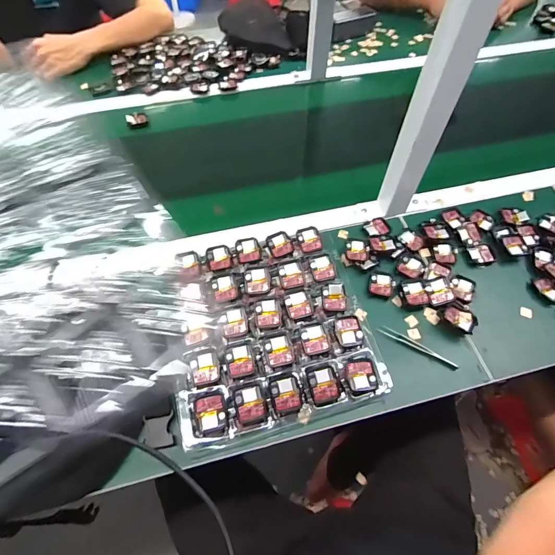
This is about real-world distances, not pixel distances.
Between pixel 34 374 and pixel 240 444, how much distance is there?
285 millimetres

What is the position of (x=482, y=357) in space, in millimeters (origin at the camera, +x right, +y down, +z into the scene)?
(287, 111, 484)

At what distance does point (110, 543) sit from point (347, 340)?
37.46 inches

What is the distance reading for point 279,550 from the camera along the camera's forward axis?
18.22 inches

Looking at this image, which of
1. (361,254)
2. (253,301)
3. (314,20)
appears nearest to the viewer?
(253,301)

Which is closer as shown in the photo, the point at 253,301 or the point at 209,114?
the point at 253,301

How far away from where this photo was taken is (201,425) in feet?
1.348

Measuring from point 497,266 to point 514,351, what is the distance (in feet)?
0.470

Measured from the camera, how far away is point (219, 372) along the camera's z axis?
0.442 metres

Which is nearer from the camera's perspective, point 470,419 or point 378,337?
point 378,337

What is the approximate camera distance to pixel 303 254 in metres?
0.543

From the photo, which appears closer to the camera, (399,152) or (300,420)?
(300,420)

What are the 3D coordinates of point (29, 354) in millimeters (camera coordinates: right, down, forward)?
(-144, 45, 200)

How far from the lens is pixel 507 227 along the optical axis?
0.590m

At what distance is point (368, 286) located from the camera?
0.530 meters

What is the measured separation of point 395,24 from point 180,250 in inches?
37.88

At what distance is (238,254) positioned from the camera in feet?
1.761

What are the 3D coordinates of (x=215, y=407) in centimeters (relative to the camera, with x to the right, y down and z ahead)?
(-7.6, 15.8, 42.0)

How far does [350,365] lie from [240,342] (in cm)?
14.8

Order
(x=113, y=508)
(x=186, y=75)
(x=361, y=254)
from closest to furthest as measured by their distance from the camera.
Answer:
(x=361, y=254)
(x=186, y=75)
(x=113, y=508)

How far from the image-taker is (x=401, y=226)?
597 mm

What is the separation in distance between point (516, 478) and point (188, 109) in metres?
1.389

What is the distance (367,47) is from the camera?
0.923 metres
